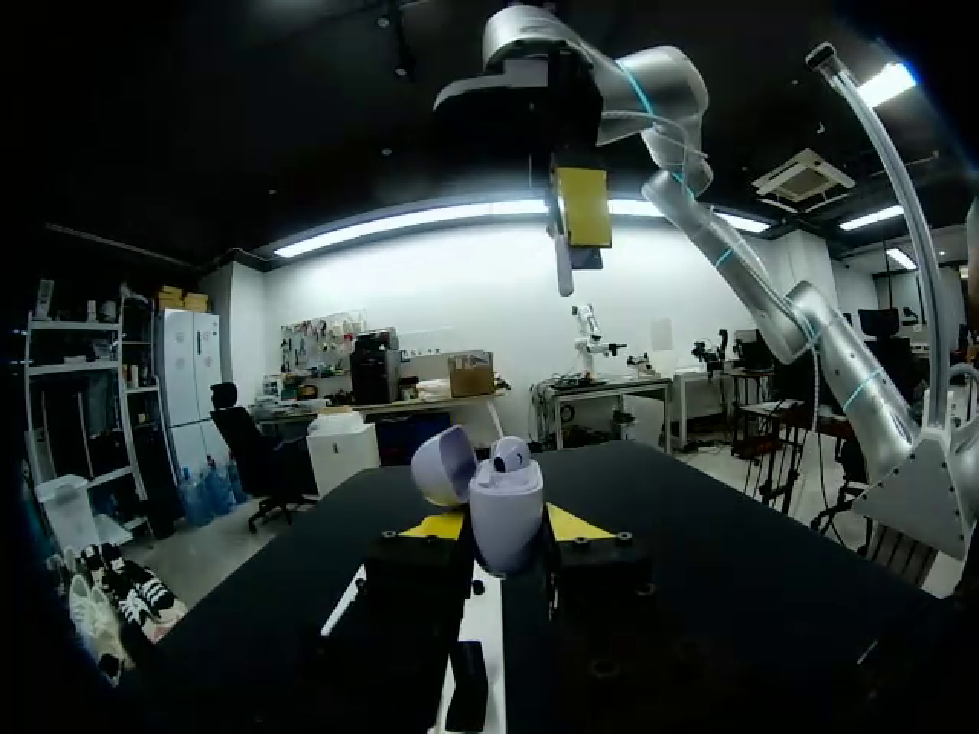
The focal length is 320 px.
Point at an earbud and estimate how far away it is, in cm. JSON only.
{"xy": [511, 451], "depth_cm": 10.9}
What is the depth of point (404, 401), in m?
2.627
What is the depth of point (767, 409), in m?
0.825
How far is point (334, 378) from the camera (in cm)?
304.5
